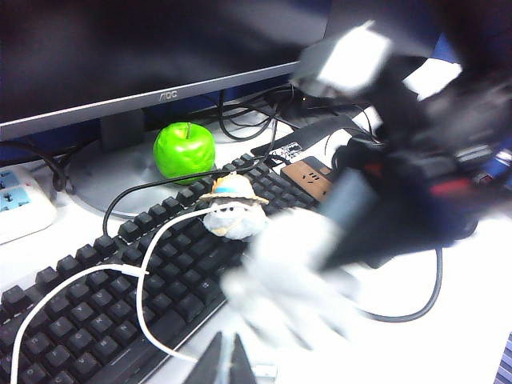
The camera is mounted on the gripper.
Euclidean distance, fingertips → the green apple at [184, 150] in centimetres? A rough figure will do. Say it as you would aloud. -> Thirty-eight centimetres.
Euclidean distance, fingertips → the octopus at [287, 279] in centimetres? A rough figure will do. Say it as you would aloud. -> Eleven centimetres.
